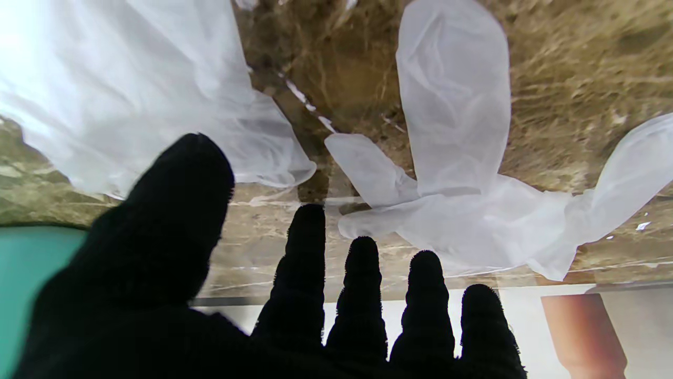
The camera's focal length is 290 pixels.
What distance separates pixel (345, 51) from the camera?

0.09m.

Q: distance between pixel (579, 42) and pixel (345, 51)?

0.07m.

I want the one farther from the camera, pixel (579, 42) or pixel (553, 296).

Pixel (553, 296).

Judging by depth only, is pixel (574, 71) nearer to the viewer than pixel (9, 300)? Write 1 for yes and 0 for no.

1

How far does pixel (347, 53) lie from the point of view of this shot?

0.09m.

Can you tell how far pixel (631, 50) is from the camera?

0.08m.

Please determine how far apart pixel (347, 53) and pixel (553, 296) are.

0.45m.

